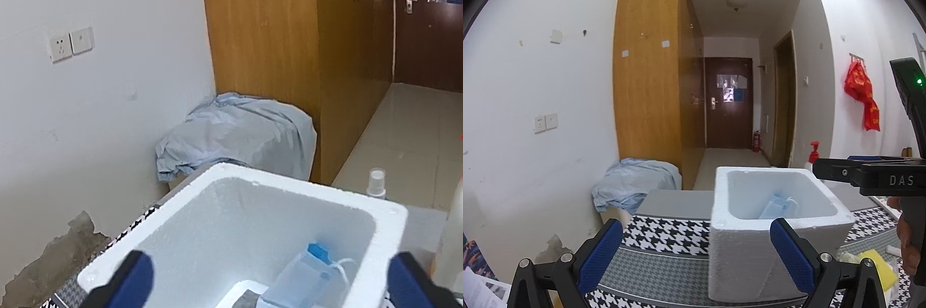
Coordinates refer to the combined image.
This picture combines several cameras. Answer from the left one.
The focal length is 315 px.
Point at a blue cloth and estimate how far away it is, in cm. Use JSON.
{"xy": [238, 137], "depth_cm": 126.8}
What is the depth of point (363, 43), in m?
1.97
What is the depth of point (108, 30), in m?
0.99
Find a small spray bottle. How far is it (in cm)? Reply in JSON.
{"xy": [376, 182], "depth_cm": 32.3}
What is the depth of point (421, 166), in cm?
190.0
